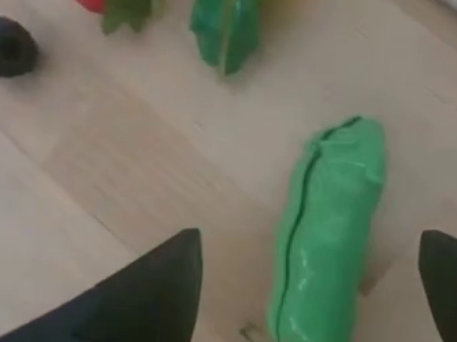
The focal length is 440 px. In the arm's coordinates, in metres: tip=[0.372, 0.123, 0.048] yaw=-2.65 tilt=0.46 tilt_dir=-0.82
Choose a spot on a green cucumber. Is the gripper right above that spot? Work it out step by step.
Green cucumber: at (324, 257)
Going straight down, the gripper lands at: (325, 237)
Offset right in the image ≈ 0.000 m
Offset up in the image ≈ -0.006 m
Image right, in the arm's axes = (cos(yaw), sin(yaw)) = (cos(-2.65), sin(-2.65)) = (-0.882, -0.472)
Image up, in the arm's axes = (-sin(yaw), cos(yaw)) = (0.472, -0.882)
Move = offset right × image right + offset up × image up = 0.000 × (-0.882, -0.472) + (-0.006) × (0.472, -0.882) = (-0.003, 0.005) m
New position = tip + move = (0.372, 0.123) + (-0.003, 0.005) = (0.369, 0.128) m
Length of the move = √((-0.003)² + 0.005²) = 0.006 m
Lined up (within 0.02 m)? 0.006 < 0.02, so yes
